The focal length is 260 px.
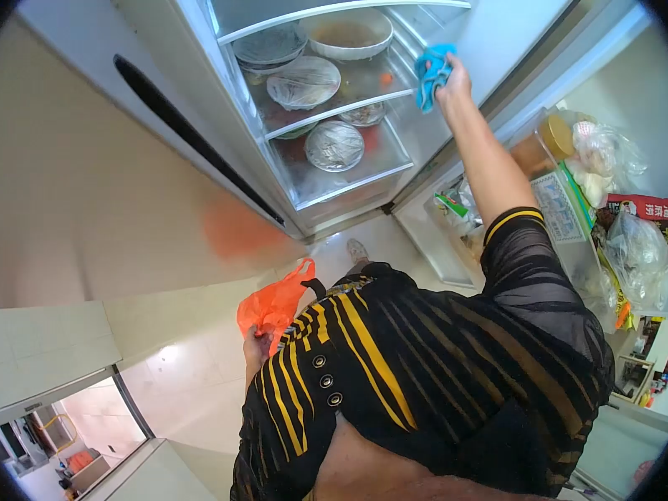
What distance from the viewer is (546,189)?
0.28 meters

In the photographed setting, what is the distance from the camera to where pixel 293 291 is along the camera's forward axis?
0.84 metres

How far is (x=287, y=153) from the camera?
35.14 inches

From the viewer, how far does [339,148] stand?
0.78 metres

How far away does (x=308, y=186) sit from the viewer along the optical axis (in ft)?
2.87

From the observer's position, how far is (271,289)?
837mm

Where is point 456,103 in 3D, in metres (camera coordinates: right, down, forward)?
(0.197, -0.232, 0.323)

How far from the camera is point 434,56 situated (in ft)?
1.12

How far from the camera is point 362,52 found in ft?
1.52

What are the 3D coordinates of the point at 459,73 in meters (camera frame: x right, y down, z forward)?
(0.211, -0.291, 0.311)

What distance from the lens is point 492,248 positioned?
28.8cm
